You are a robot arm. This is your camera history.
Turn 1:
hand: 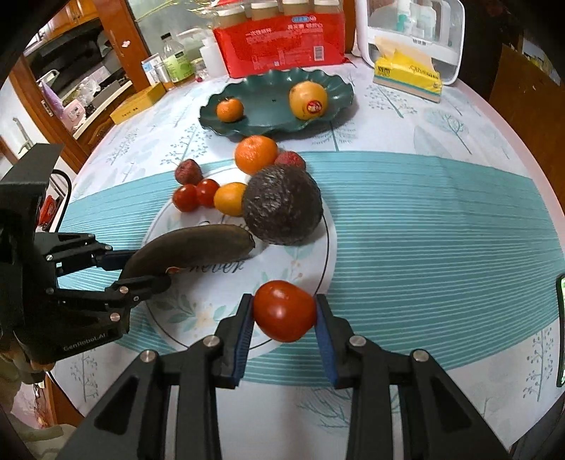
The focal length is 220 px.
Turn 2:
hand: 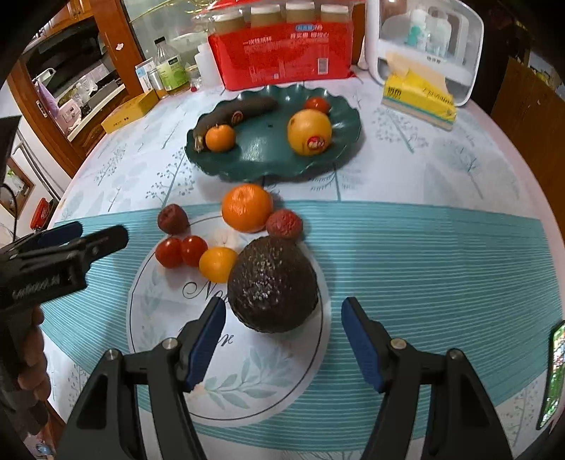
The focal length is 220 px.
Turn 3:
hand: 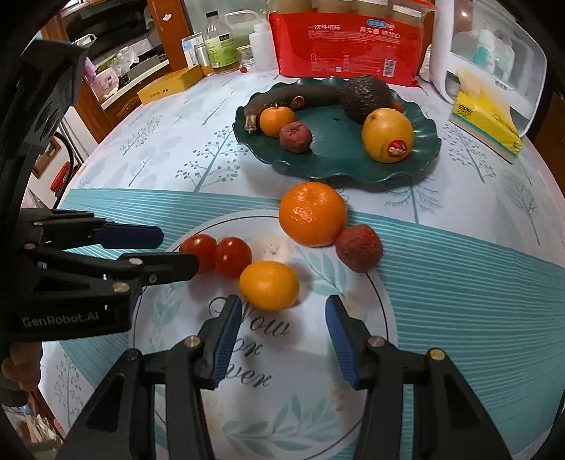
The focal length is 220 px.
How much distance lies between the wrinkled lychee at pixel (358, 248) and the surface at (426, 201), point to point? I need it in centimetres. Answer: approx. 10.2 cm
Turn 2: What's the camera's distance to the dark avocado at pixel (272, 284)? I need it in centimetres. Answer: approx. 12.1 cm
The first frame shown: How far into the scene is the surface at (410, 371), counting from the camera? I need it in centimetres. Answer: approx. 6.0 cm
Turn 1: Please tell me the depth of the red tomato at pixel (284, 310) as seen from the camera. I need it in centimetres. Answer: approx. 10.6 cm
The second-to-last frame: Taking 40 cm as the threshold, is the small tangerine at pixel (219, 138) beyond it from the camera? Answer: no
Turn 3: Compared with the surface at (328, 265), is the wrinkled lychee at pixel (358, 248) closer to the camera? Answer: yes
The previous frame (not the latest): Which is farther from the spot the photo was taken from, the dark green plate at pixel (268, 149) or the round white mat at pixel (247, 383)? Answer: the dark green plate
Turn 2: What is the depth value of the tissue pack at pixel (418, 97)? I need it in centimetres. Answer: approx. 24.0 cm
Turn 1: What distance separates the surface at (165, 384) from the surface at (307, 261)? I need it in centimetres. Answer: approx. 13.3 cm
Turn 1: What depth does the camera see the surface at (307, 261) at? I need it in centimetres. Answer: approx. 17.0 cm
